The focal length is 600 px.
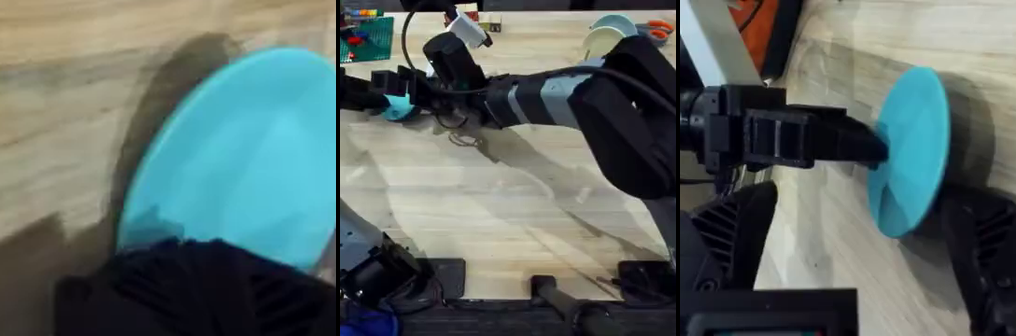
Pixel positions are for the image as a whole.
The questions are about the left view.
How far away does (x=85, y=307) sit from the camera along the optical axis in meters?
0.151

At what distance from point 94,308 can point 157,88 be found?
7.3 cm

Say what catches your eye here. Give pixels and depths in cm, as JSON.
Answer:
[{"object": "plate", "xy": [241, 153], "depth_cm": 20.7}]

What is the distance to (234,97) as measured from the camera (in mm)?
196

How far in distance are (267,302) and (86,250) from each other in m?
0.052

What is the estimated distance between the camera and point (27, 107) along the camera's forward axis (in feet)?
0.488

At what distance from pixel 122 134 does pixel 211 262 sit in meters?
0.046

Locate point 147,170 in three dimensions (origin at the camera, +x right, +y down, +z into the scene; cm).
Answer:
(-0.7, 0.1, 19.0)

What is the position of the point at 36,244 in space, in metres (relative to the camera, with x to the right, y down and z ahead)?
(-0.036, 0.021, 0.162)

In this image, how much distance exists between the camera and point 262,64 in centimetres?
19.7

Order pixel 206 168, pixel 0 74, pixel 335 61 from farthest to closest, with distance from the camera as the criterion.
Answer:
pixel 335 61, pixel 206 168, pixel 0 74

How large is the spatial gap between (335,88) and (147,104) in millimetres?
68

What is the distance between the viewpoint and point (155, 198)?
0.636 feet

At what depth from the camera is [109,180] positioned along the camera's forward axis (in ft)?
0.584

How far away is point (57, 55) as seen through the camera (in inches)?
6.08

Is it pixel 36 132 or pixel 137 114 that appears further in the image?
pixel 137 114

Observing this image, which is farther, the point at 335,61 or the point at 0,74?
the point at 335,61

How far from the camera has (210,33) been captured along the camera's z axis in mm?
219
